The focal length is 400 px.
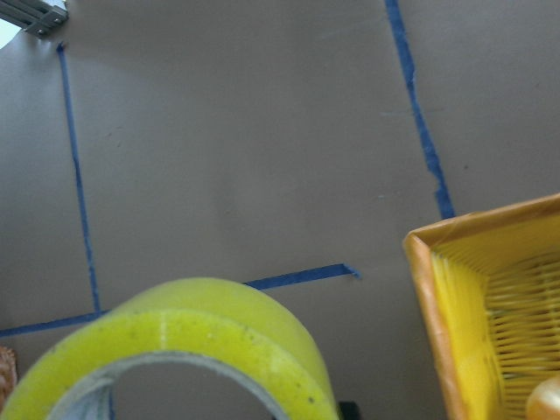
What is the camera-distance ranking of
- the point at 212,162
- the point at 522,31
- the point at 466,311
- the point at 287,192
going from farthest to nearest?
the point at 212,162
the point at 287,192
the point at 522,31
the point at 466,311

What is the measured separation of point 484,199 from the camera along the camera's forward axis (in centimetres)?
29.9

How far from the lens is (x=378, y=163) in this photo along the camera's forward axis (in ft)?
1.102

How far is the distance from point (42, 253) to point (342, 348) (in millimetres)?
411

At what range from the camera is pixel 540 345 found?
10.63 inches

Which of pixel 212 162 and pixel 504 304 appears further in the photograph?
pixel 212 162

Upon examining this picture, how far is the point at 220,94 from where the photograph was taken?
412 millimetres

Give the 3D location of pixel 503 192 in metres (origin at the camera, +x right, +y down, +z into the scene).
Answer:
(0.162, -0.011, 0.294)

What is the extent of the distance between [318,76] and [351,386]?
0.270 metres

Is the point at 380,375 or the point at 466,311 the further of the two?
the point at 380,375

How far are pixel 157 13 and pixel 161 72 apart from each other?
0.230ft

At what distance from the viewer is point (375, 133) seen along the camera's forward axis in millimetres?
338

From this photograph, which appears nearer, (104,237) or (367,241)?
(367,241)

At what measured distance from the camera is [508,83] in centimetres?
29.6

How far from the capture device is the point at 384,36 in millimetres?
340

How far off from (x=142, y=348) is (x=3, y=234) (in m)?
0.581

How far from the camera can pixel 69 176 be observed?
0.510 m

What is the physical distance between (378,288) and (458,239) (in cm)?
10.1

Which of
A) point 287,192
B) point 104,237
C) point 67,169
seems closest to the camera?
point 287,192

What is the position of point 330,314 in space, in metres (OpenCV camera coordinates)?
(0.042, 0.091, 0.348)

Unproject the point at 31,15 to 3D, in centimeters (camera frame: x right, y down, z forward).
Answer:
(-31.7, -24.6, 51.1)

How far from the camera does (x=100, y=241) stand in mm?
479

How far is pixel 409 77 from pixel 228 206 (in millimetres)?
201
